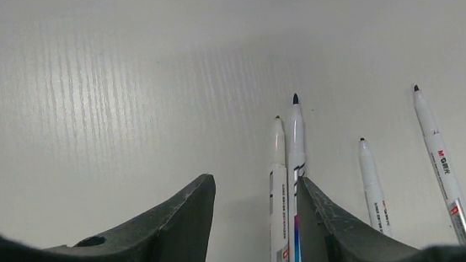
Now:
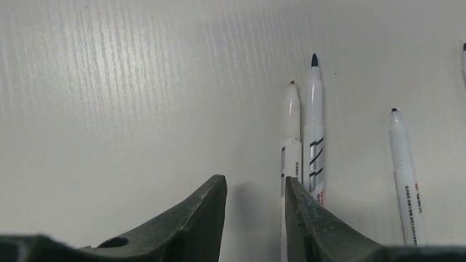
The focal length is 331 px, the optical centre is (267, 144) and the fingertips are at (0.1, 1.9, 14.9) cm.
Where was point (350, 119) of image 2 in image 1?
[326, 147]
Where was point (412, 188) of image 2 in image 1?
[380, 204]
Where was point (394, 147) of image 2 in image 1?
[364, 170]
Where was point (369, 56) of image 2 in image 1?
[340, 95]
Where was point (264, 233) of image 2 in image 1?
[251, 248]
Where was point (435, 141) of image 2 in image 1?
[396, 165]
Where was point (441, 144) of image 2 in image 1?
[402, 167]
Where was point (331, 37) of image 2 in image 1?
[308, 80]
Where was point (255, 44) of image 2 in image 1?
[246, 86]
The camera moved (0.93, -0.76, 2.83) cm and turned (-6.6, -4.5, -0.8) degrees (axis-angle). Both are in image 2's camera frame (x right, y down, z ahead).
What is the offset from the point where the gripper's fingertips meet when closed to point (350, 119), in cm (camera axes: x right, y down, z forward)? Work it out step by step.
In image 1: (326, 147)
Lens distortion: small, but the shift is too small to rely on once the turn is undone
Estimated depth ≈ 16.9 cm
Right of the camera = (x − centre x) × depth ÷ focal length = (350 − 267) × 16.9 ÷ 331 = 4.2 cm
Down from the camera = (y − centre y) × depth ÷ focal length = (119 − 144) × 16.9 ÷ 331 = -1.3 cm
Offset = (right, down, depth) − fingertips = (4.2, -1.3, 16.9) − (0.1, 1.9, 14.9) = (4.1, -3.2, 2.0) cm
Would closing now pinch that exact spot? no
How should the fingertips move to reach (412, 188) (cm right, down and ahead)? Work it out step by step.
In image 1: (380, 204)
Lens distortion: small
With the camera's turn undone = (380, 204) rotated by (6.6, 4.5, 0.8) degrees = (407, 168)
Parallax in y = 168 − 188 = -20 px
Pixels from centre = 168 − 144 = 24 px
Depth = (focal length × move down − pixels from centre × move ahead) ÷ parallax = (331 × (-0.76) − 24 × 2.83) ÷ (-20) = (-251.56 − 67.92) ÷ (-20) = -319.48 ÷ (-20) = 16.0 cm
Right of the camera = (x − centre x) × depth ÷ focal length = (412 − 267) × 16.0 ÷ 331 = 7.0 cm
Down from the camera = (y − centre y) × depth ÷ focal length = (188 − 144) × 16.0 ÷ 331 = 2.1 cm
Offset = (right, down, depth) − fingertips = (7.0, 2.1, 16.0) − (0.1, 1.9, 14.9) = (6.9, 0.2, 1.1) cm
Would closing now pinch that exact spot? no
